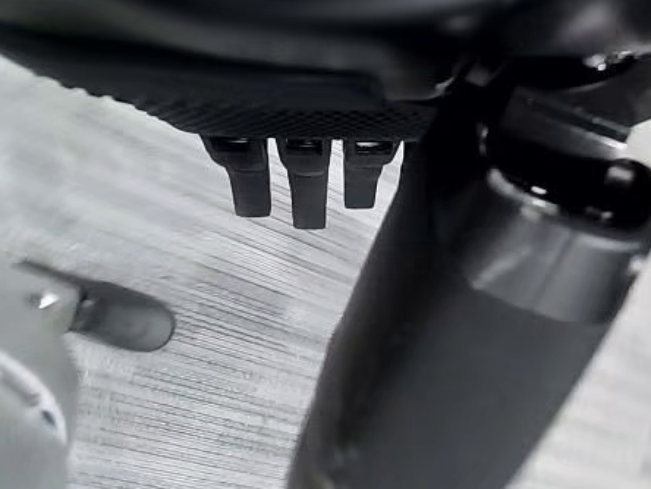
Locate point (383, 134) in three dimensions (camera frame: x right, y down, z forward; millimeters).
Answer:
(11, -21, 85)

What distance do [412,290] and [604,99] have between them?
40 millimetres

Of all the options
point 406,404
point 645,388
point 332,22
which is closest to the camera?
point 332,22

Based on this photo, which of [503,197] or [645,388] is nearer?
[503,197]

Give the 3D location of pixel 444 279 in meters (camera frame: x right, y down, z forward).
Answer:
(0.019, 0.005, 0.068)

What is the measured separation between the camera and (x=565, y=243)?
0.194ft

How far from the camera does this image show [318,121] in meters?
0.080

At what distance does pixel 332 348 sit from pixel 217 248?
48.2 centimetres

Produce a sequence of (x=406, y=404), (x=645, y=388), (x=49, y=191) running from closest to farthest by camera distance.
(x=406, y=404) < (x=49, y=191) < (x=645, y=388)

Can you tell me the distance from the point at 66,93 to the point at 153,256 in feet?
0.663

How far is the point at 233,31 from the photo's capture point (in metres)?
0.061

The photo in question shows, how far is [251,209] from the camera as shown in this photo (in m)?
0.167

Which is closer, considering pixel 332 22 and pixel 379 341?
pixel 332 22

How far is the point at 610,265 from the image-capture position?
5.9 cm

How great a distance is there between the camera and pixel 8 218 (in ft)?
1.624

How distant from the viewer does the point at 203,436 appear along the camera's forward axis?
564mm

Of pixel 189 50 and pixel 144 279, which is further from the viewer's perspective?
pixel 144 279

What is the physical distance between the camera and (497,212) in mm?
60

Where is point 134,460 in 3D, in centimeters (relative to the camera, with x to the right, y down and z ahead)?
(-21.8, 24.7, 54.2)

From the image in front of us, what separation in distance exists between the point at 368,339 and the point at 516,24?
56 millimetres

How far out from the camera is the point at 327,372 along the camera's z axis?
0.095 m

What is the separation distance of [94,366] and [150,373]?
0.192ft

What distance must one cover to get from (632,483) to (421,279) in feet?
3.027
